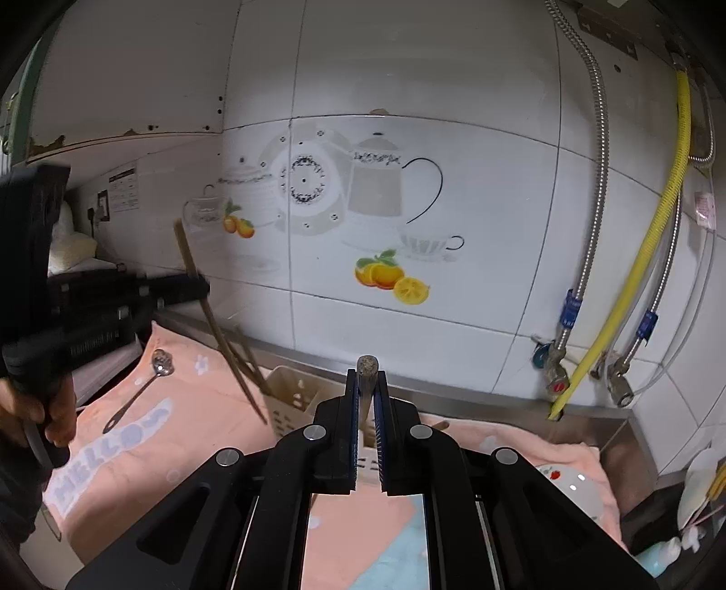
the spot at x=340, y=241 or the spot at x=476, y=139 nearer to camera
The spot at x=476, y=139
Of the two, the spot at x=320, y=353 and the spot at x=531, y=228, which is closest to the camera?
The spot at x=531, y=228
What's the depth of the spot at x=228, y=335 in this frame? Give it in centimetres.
47.7 cm
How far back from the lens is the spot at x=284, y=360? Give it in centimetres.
43.9 cm
